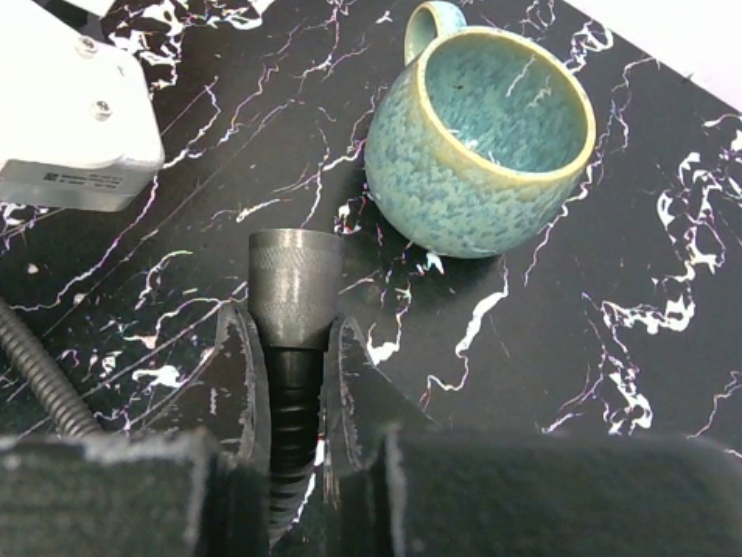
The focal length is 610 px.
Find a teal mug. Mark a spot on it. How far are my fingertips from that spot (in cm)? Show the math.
Where the fingertips would meet: pixel (303, 324), depth ≈ 14.9 cm
Teal mug: pixel (483, 133), depth ≈ 36.3 cm
Forward = object depth − fingertip depth = 36.3 − 14.9 = 21.4 cm
Right of the fingertips ≈ 10.4 cm
Down from the fingertips ≈ -8.6 cm
Straight-line distance = √(forward² + right² + down²) = √(21.4² + 10.4² + (-8.6)²) = 25.3 cm
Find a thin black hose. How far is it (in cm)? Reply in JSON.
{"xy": [27, 353], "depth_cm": 25.7}
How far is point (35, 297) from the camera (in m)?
0.282
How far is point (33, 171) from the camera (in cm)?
14.7
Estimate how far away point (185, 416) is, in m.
0.086
